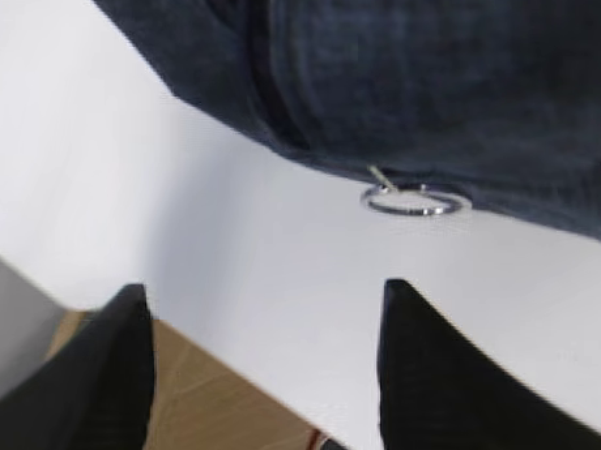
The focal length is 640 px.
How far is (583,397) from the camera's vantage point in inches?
8.74

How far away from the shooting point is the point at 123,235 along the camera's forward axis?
1.245 ft

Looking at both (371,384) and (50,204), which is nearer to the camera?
(371,384)

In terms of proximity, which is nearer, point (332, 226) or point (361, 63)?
point (361, 63)

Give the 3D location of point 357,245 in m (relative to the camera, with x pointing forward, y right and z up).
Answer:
(0.282, 0.025, -0.009)

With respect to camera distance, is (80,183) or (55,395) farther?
(80,183)

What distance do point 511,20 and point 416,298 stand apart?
0.049 m

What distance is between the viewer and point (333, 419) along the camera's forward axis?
0.274m

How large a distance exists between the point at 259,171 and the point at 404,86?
0.238 meters

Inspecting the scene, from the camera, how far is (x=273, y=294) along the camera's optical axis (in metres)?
0.303

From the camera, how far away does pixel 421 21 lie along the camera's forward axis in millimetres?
82

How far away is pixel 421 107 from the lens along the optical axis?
0.091m

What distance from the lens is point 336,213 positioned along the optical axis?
0.958 ft

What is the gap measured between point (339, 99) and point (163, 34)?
0.045 m

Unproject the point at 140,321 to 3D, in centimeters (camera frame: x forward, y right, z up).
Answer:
(10.6, -2.6, -1.6)

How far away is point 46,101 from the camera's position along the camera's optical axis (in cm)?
45.3

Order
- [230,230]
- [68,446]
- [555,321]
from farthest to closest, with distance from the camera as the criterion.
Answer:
[230,230]
[555,321]
[68,446]

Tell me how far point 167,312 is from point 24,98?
235 millimetres

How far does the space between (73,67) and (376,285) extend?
0.934 feet

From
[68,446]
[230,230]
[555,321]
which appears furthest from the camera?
[230,230]

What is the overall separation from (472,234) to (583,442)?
0.184m

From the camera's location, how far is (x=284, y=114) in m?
0.101

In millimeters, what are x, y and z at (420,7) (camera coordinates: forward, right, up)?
(82, 15, 28)
